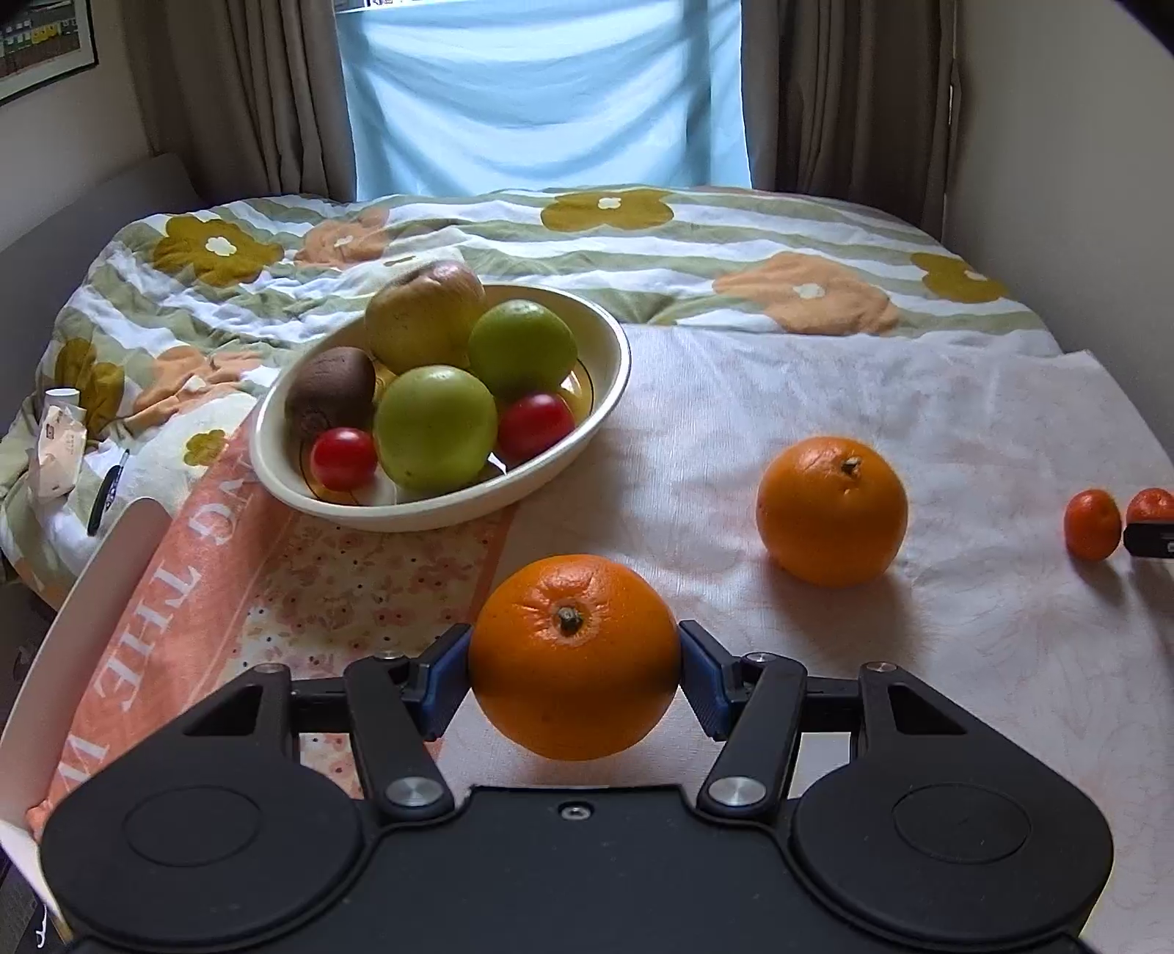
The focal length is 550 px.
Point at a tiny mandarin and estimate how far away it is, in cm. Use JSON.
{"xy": [572, 647], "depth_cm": 12.3}
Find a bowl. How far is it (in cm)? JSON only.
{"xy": [605, 356], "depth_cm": 27.0}
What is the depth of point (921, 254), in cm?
84.7
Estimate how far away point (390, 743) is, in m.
0.072
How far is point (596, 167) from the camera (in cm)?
130.4
